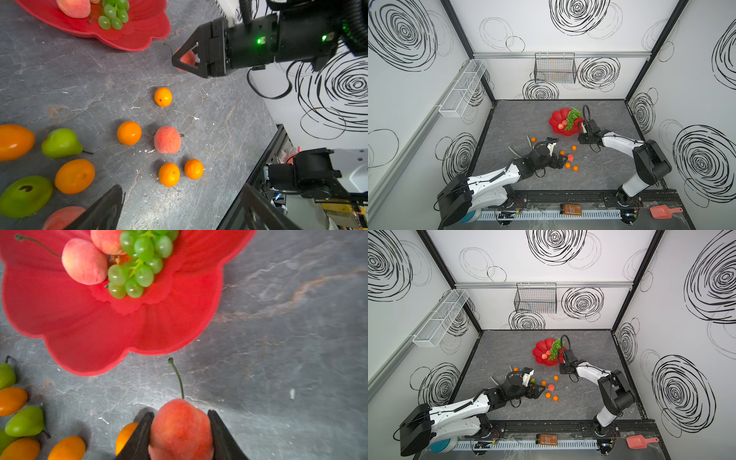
depth to the surface at [224, 102] ... 379 mm
estimated depth of the pear at [61, 143] ... 134 mm
farther object (the surface at [107, 209] | the surface at [335, 218]) ... the surface at [335, 218]
the surface at [150, 187] vs the surface at [57, 207] closest ... the surface at [57, 207]
